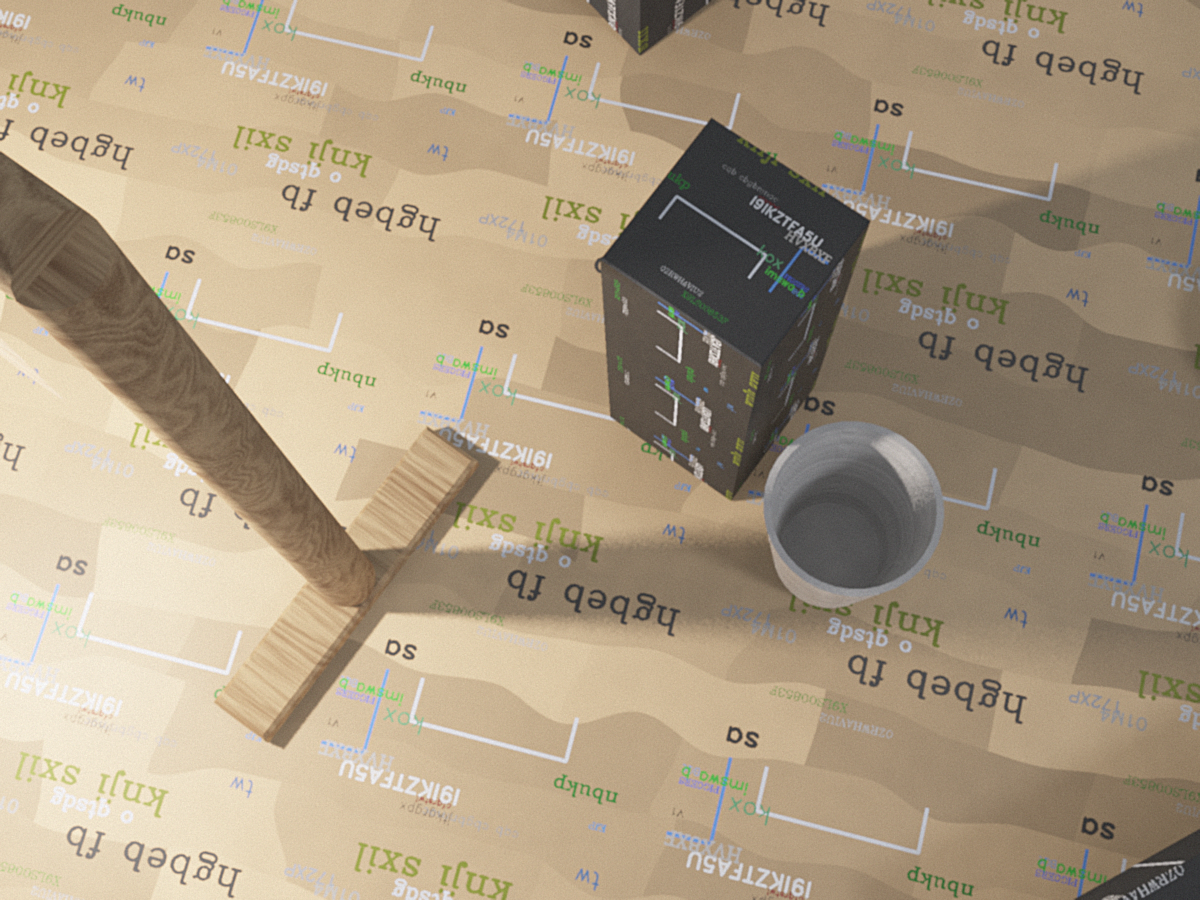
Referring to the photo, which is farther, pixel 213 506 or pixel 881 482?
pixel 213 506

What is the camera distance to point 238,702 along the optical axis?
73.2 centimetres

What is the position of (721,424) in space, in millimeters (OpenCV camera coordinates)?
(50, -10, 664)

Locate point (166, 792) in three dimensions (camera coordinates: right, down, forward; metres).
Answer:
(-0.196, 0.155, 0.734)

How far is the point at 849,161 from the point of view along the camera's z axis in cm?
80.9

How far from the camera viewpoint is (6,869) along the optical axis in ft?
2.383

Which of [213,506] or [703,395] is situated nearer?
[703,395]

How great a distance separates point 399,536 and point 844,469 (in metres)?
0.206

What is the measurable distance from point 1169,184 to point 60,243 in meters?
0.596

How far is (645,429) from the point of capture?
751 millimetres

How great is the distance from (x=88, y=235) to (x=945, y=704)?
0.483 m

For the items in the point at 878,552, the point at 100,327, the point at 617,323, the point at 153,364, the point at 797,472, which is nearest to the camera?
the point at 100,327

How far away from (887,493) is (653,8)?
0.266m

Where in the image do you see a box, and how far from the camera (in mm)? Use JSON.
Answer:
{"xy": [724, 305], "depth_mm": 578}

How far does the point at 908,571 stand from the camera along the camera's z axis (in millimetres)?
661

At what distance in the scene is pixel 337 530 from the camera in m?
0.652

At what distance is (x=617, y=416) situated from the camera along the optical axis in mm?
765

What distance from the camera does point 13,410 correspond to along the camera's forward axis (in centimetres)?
78.4
